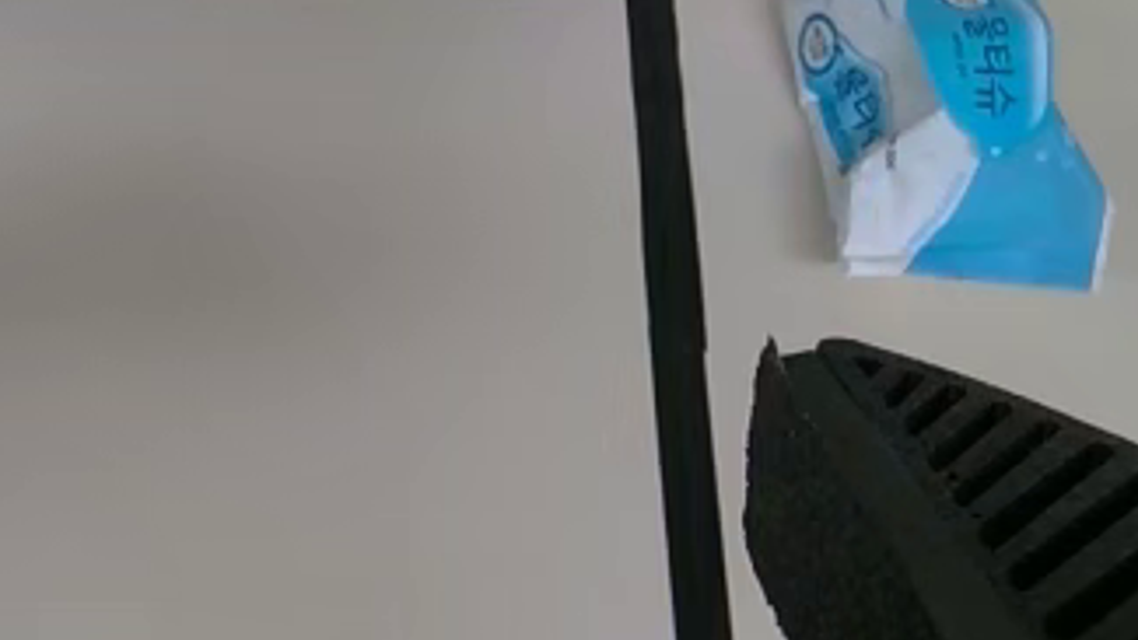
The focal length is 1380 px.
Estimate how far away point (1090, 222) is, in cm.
45.2
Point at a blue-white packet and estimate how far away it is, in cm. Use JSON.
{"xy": [954, 166], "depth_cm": 44.9}
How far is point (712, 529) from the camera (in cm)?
44.5
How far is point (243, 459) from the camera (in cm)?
45.4
